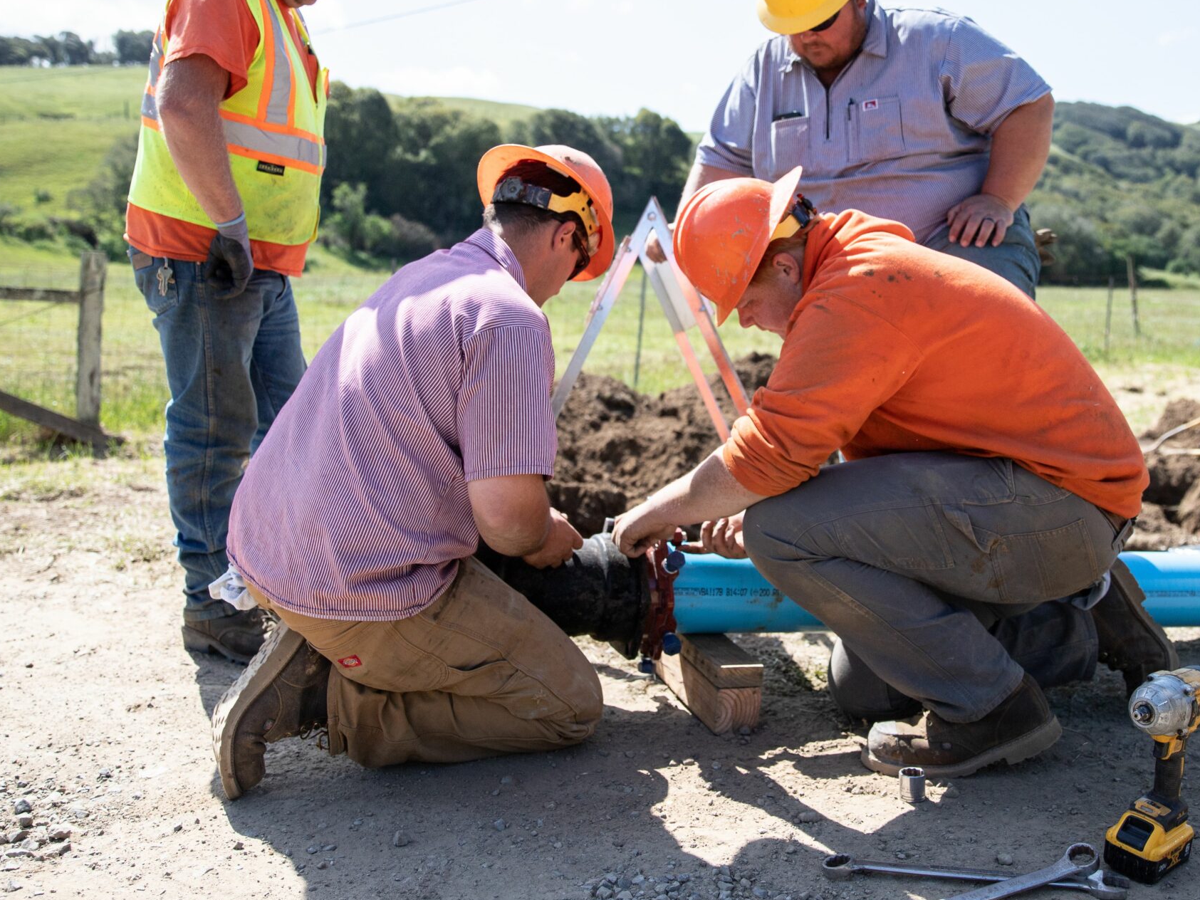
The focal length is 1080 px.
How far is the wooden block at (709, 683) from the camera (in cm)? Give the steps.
Endpoints: (679, 637), (759, 714)
Real size ≈ 32.6 cm
Apparent size = √((759 - 679)² + (714 - 637)²) = 111 px
Depth = focal length · real size / apparent size = 1080 · 32.6 / 111 = 317.2 cm
